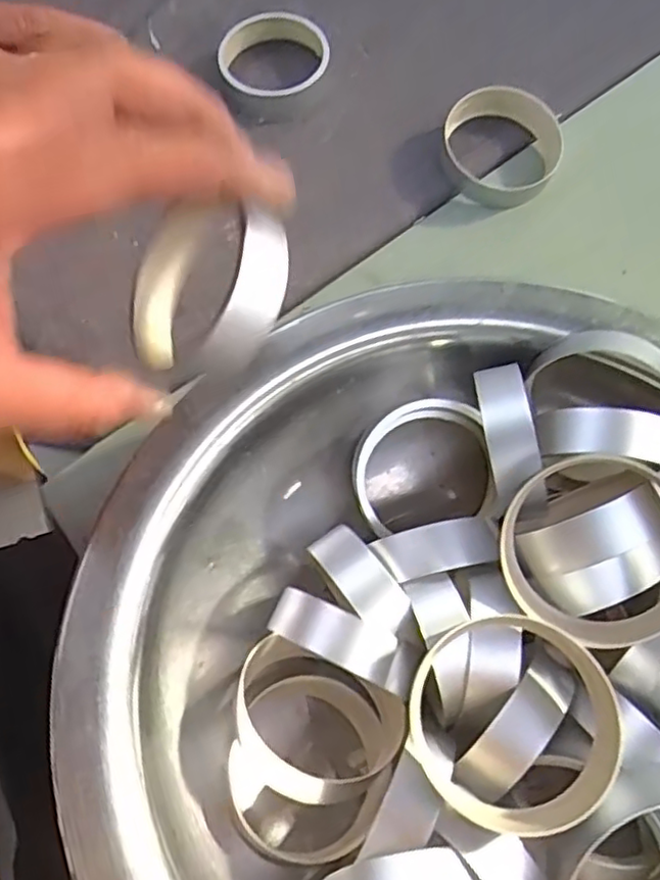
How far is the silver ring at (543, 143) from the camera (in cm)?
37.8
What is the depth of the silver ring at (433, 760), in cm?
22.8
